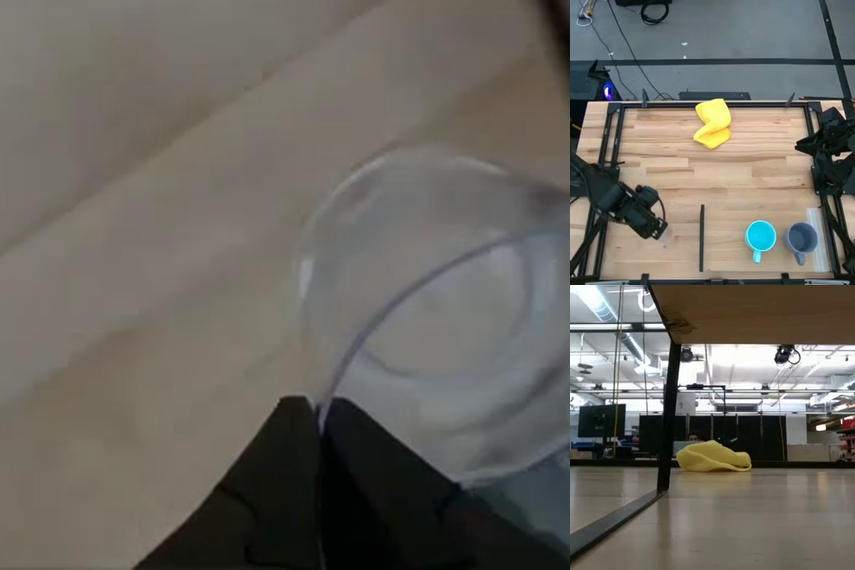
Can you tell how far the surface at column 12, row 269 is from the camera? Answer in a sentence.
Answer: Looking through the camera, the surface at column 12, row 269 is about 0.269 m away.
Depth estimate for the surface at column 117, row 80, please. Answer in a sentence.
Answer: The surface at column 117, row 80 appears at a camera distance of 0.258 m.
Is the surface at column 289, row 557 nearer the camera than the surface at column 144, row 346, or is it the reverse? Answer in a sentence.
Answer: From the camera's viewpoint, the closer of the surface at column 289, row 557 and the surface at column 144, row 346 is the surface at column 289, row 557.
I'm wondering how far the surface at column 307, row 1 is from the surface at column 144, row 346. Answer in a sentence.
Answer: Between the surface at column 144, row 346 and the surface at column 307, row 1, the distance is 0.149 m.
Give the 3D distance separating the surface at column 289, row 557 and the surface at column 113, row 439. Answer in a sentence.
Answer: The 3D distance between the surface at column 289, row 557 and the surface at column 113, row 439 comes to 0.259 m.
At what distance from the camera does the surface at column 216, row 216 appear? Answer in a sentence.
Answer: Seen from the camera, the surface at column 216, row 216 lies at a depth of 0.284 m.
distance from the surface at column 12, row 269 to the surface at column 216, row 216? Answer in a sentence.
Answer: Measured in 3D, the distance from the surface at column 12, row 269 to the surface at column 216, row 216 is 0.082 m.
